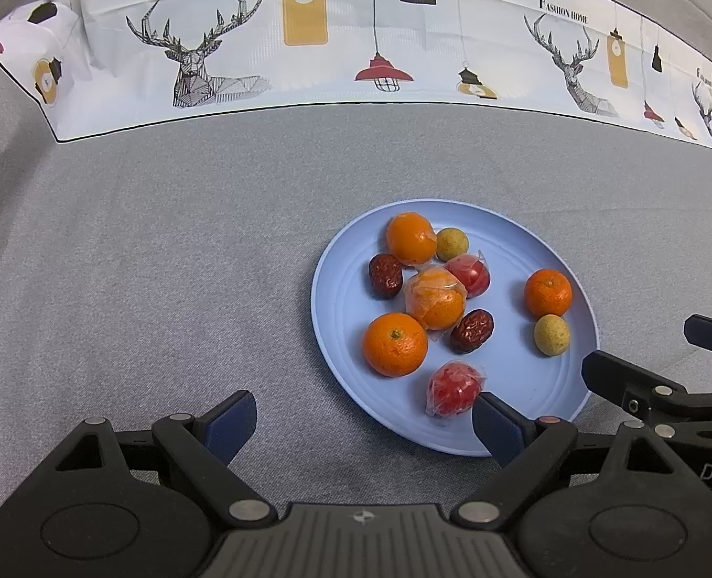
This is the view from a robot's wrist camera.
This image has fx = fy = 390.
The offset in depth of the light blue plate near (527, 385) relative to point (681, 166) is -0.27 m.
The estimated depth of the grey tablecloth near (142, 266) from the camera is 0.27 m.
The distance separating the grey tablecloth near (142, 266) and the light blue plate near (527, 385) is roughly 0.29 m.
